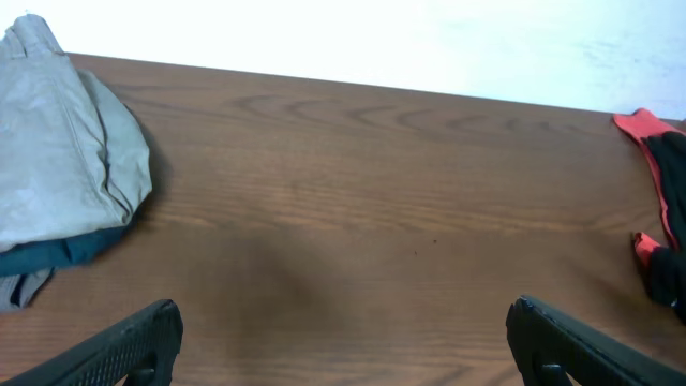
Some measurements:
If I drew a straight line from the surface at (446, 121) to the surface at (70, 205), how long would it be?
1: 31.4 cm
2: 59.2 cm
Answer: 2
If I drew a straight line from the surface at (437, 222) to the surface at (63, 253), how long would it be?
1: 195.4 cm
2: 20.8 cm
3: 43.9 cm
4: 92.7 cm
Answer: 3
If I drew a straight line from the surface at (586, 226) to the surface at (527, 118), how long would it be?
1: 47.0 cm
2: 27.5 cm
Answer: 2
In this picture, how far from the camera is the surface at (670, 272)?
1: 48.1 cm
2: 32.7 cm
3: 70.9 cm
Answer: 1
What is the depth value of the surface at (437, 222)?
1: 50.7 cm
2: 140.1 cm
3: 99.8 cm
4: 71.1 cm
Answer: 1
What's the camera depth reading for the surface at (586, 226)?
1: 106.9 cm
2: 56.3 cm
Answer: 2
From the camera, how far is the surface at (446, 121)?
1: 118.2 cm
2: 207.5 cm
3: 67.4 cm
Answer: 3
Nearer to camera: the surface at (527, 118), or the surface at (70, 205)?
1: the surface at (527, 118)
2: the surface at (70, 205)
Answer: 2
